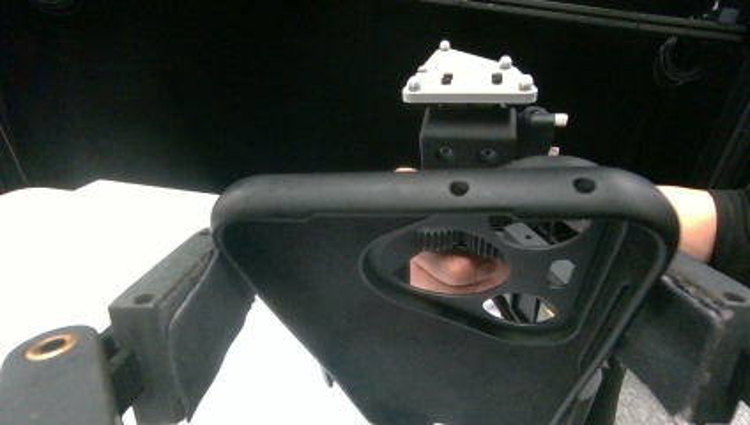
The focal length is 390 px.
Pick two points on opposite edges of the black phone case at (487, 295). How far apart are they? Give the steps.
Real size ~ 7.3 cm
Endpoints: (267, 304), (648, 290)
Size in the image = sqrt((648 - 267)**2 + (304 - 290)**2) = 381 px
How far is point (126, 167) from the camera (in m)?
1.246
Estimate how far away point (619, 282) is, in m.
0.067
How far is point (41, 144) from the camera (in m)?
1.166
